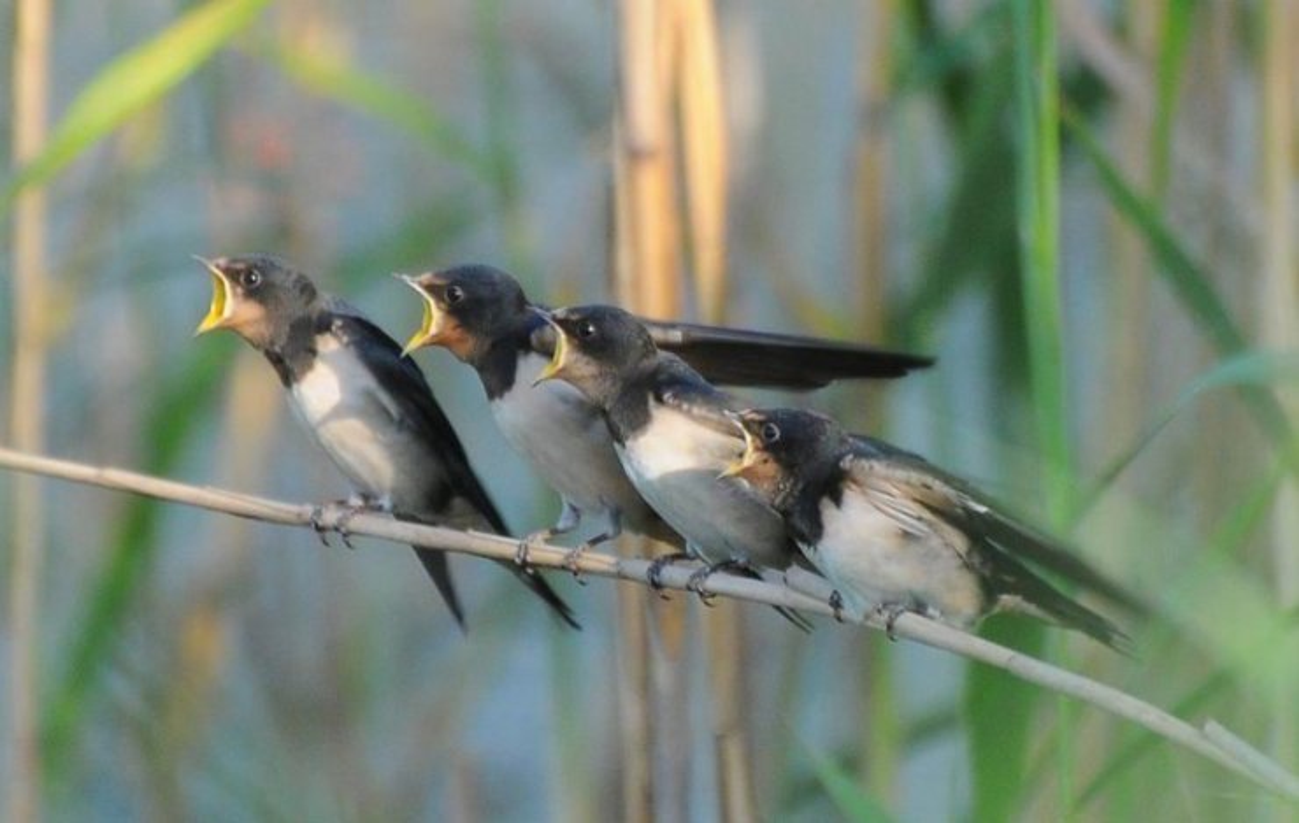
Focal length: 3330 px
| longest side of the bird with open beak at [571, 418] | 6 inches |
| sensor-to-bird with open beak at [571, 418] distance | 42 inches |
